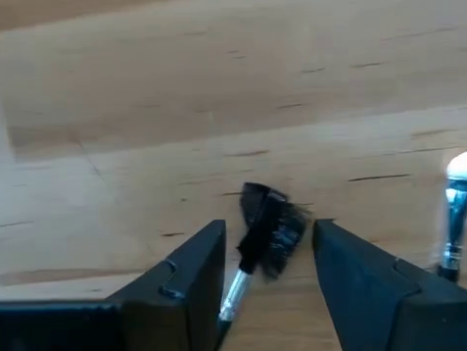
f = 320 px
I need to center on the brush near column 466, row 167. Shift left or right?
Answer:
right
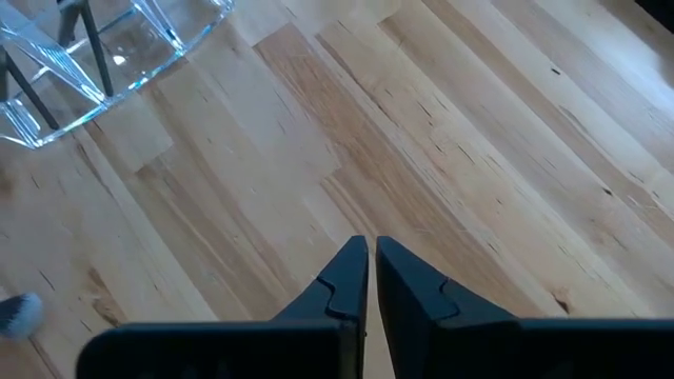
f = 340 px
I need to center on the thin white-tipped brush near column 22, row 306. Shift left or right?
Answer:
left
